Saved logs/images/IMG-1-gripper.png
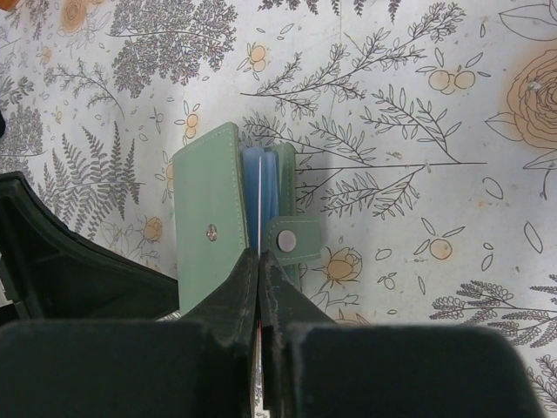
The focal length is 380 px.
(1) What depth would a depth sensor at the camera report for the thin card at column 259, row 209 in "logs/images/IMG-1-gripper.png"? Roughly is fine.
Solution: roughly 17 centimeters
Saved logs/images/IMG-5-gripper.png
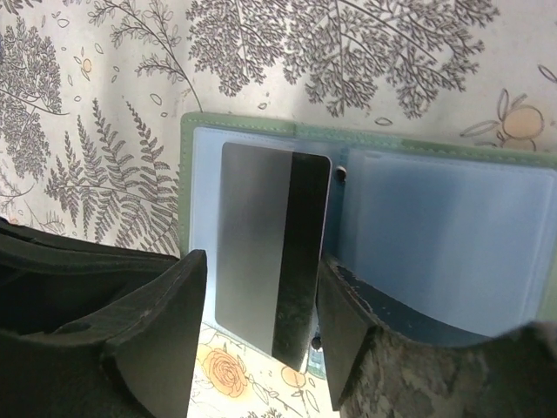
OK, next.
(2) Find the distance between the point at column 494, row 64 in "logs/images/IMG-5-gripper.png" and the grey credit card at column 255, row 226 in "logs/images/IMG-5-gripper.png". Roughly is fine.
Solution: roughly 10 centimeters
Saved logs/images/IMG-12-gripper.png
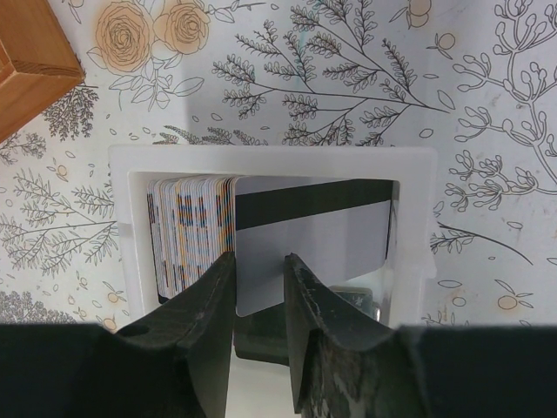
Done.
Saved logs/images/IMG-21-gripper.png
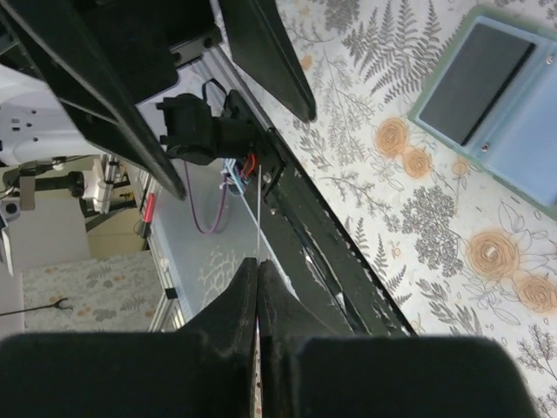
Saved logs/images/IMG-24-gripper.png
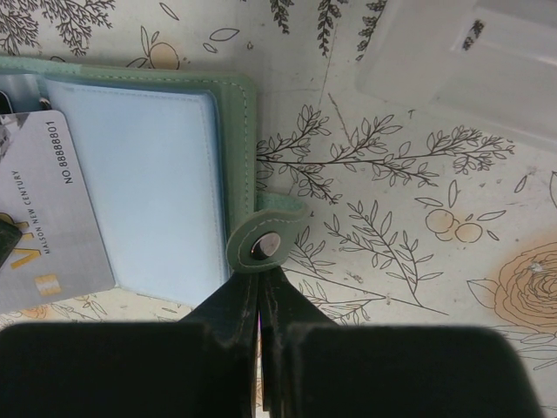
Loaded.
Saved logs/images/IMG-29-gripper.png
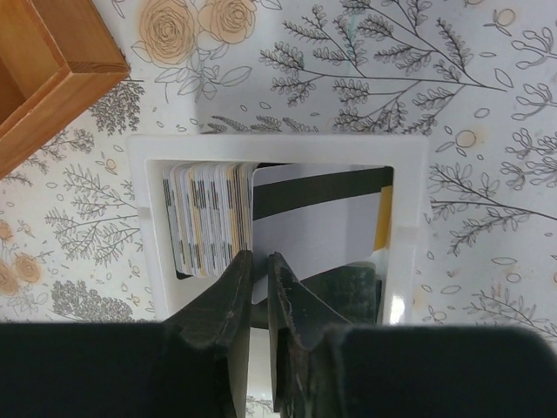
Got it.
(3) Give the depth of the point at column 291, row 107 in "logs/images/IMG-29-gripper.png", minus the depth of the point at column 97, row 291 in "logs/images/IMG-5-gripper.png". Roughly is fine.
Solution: 6 centimeters
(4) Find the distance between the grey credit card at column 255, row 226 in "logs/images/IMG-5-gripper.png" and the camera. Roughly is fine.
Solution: roughly 16 centimeters
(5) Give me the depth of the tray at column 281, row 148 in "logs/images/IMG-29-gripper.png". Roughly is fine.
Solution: roughly 14 centimeters
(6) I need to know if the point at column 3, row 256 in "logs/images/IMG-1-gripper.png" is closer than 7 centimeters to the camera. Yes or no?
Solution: no
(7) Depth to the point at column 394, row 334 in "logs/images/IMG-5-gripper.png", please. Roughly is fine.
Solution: roughly 7 centimeters
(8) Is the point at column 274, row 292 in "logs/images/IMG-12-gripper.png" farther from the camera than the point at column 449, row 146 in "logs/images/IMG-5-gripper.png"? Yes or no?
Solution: yes
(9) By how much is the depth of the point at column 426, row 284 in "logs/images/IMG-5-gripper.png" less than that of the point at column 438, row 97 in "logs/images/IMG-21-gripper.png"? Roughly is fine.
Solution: 21 centimeters
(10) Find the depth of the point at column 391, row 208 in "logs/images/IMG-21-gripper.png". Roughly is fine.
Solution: roughly 39 centimeters
